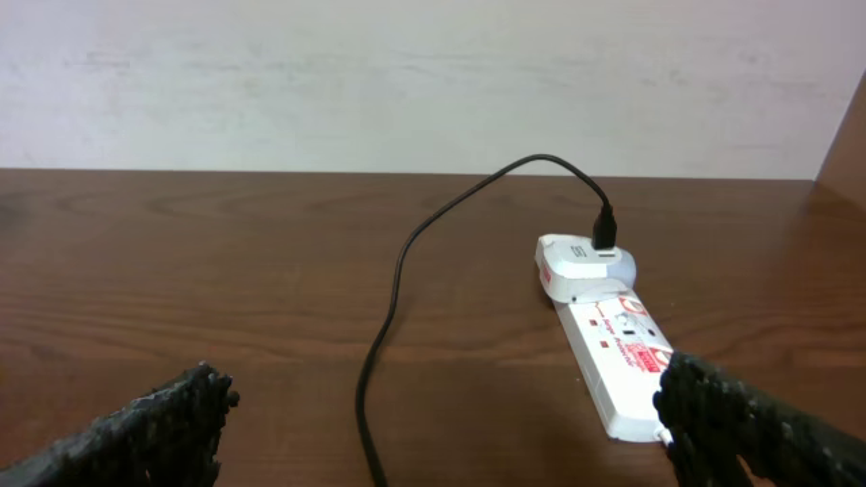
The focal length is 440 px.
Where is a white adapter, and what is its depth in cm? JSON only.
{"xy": [620, 346], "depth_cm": 29.6}
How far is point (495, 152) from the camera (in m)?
0.605
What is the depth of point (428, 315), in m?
0.360
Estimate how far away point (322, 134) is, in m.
0.588
